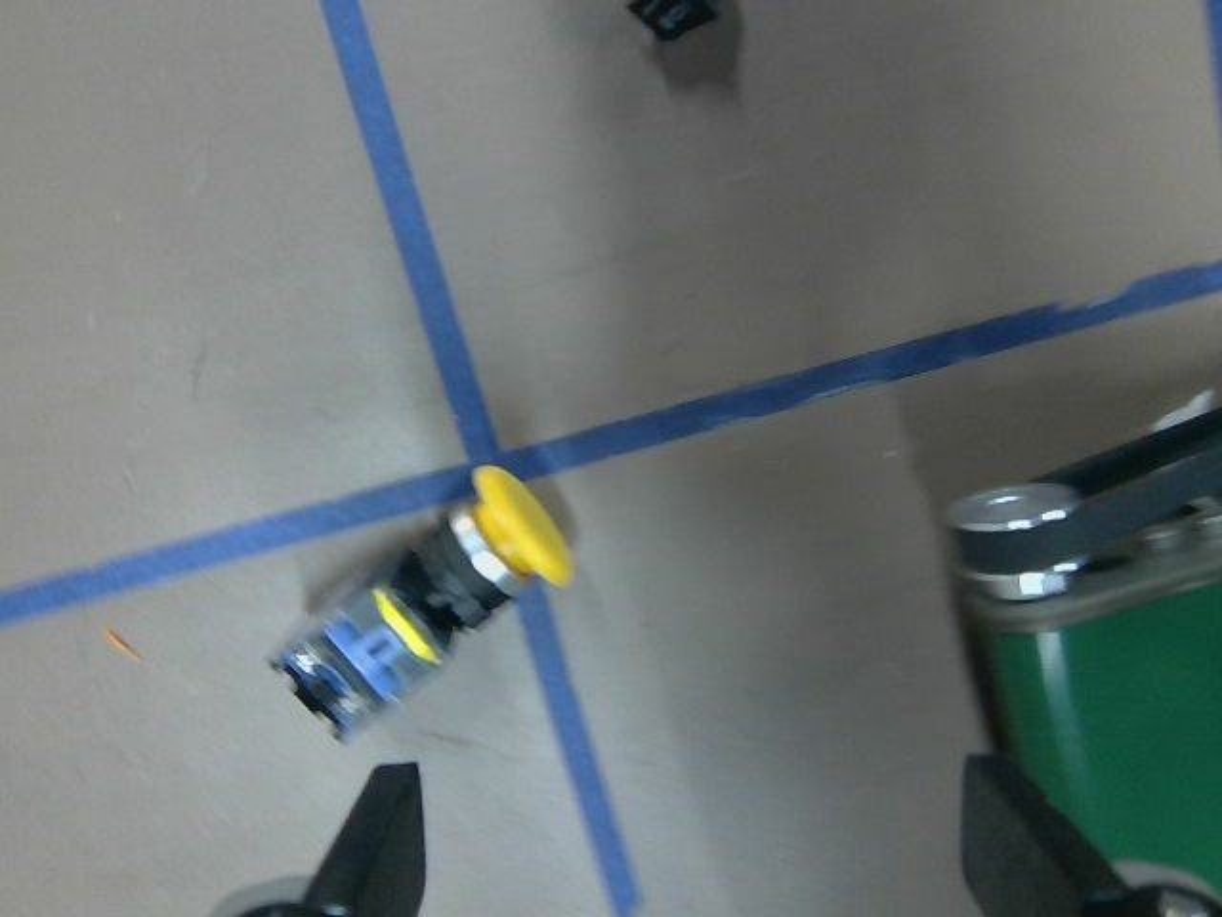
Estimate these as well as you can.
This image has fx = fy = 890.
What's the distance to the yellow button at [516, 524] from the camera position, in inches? 8.9 inches, roughly.
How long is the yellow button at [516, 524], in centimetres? 3.8 centimetres end to end.
